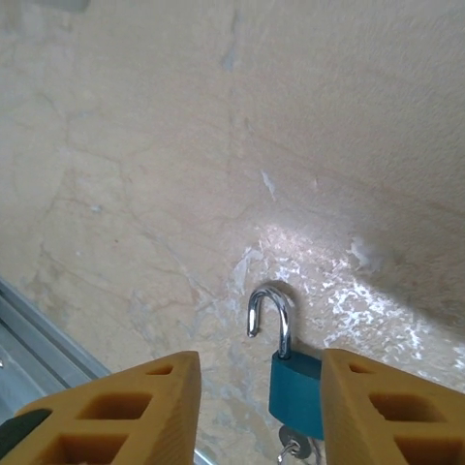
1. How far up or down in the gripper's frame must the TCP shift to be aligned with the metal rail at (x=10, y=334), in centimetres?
14.5 cm down
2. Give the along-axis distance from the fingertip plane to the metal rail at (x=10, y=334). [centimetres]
Roughly 16.9 cm
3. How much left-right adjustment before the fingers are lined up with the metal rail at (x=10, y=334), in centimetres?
20.9 cm left
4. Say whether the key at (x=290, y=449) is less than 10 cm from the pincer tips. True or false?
True
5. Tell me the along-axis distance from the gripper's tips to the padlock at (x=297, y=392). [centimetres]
Roughly 2.3 cm
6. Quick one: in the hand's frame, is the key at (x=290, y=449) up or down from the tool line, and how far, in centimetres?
6.7 cm down
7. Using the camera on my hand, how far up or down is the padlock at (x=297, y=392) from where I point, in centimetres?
3.6 cm down
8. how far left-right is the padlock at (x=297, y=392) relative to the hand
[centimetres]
1.2 cm right
